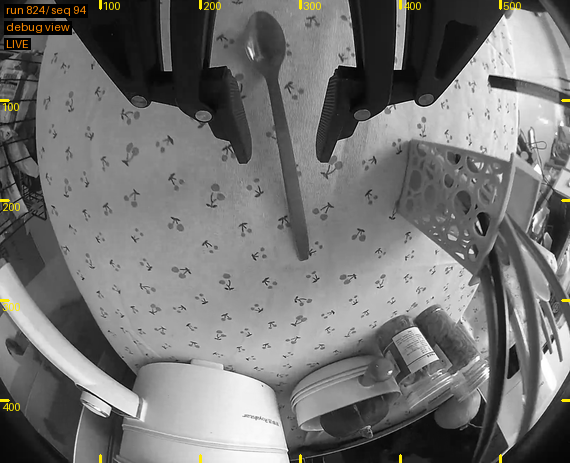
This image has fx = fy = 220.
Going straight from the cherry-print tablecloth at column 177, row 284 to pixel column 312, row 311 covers 131 mm.
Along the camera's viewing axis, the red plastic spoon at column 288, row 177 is 147 mm out.
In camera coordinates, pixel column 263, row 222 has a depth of 162 mm.
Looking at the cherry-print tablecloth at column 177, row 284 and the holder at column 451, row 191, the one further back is the cherry-print tablecloth.
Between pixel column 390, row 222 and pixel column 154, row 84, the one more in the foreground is pixel column 154, row 84.
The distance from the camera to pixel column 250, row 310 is 192 mm.
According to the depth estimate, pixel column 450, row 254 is 108 mm from the camera.
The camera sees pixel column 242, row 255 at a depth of 170 mm.
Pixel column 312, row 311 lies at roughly 201 mm from the camera.
